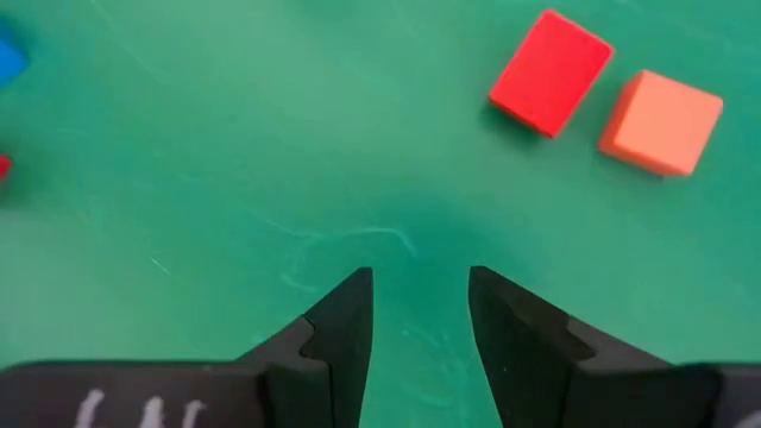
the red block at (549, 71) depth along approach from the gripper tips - 5.2 centimetres.
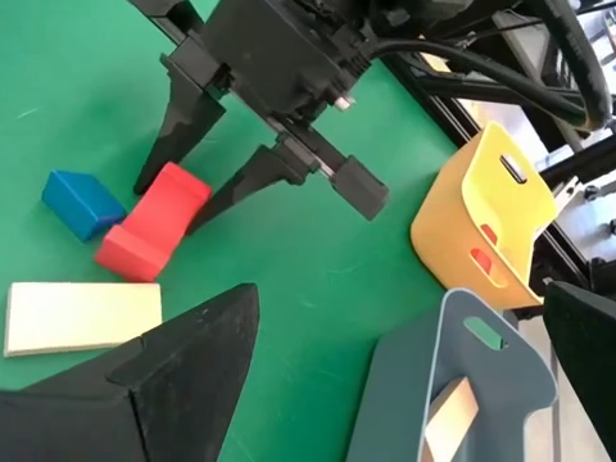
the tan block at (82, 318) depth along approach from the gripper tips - 6.8 centimetres.
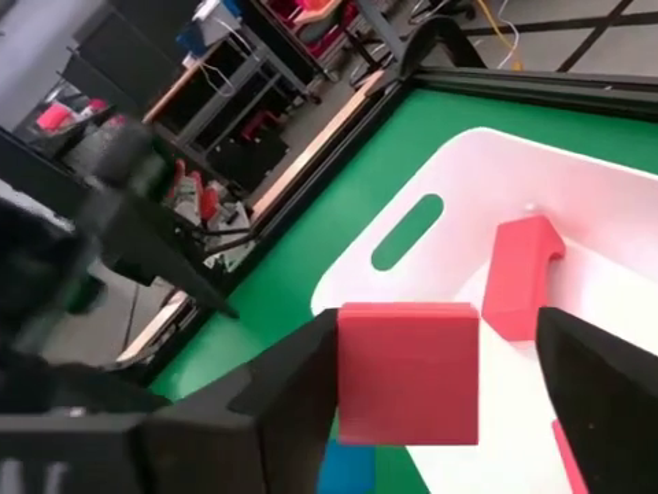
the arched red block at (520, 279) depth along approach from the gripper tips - 10.4 centimetres.
